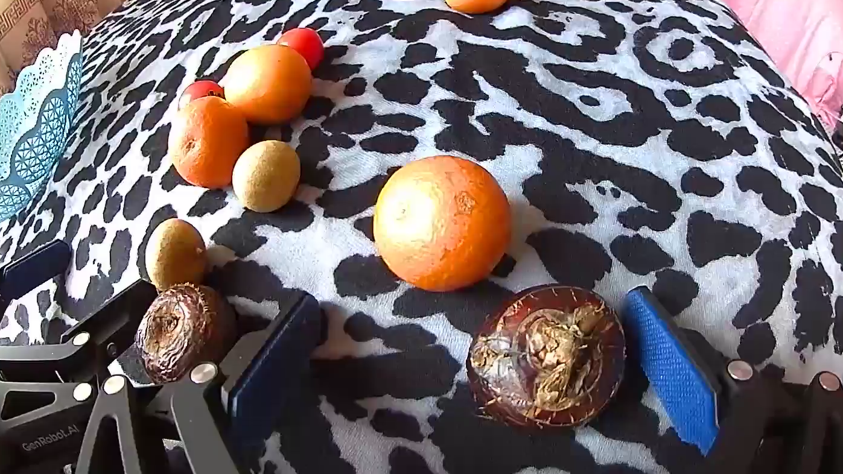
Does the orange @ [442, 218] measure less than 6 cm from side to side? Yes
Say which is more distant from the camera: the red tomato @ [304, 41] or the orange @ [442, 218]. red tomato
